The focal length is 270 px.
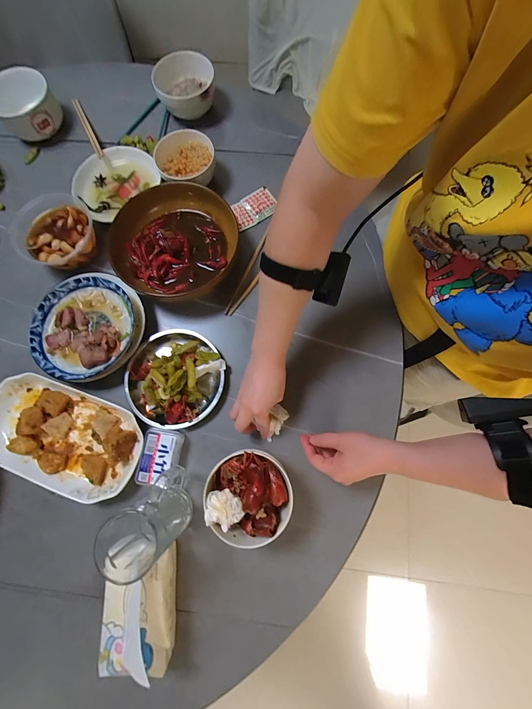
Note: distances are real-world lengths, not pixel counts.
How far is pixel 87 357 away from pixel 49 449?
0.17 m

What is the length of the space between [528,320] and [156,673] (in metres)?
0.59

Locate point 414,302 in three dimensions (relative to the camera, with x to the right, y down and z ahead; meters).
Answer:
(0.220, -0.077, 0.404)

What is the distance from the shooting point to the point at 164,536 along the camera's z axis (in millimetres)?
361

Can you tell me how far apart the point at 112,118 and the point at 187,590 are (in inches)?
43.17

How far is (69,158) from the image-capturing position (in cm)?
63.7

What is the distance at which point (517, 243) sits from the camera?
0.23 metres

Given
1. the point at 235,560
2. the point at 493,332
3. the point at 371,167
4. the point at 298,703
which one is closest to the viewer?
the point at 371,167

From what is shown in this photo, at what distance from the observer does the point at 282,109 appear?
1.17 metres

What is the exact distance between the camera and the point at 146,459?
0.43 meters

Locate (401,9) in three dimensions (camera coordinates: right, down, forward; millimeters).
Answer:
(81, -206, 162)

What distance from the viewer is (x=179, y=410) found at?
448 millimetres

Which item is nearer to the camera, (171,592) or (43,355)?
(171,592)

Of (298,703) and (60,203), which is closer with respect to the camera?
(60,203)

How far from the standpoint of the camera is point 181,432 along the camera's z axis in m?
0.47

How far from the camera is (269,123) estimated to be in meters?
1.11

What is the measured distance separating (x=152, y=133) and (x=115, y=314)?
49.6cm

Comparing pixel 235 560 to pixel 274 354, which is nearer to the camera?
pixel 274 354

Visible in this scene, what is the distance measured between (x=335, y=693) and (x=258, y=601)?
6.576 ft

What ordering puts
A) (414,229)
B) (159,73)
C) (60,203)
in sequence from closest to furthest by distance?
(414,229) < (60,203) < (159,73)

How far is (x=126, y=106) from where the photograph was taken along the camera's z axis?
0.72 meters

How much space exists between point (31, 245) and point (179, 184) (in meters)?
0.30

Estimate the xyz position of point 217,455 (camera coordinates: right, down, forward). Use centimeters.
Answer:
(-8.1, 17.0, 46.1)
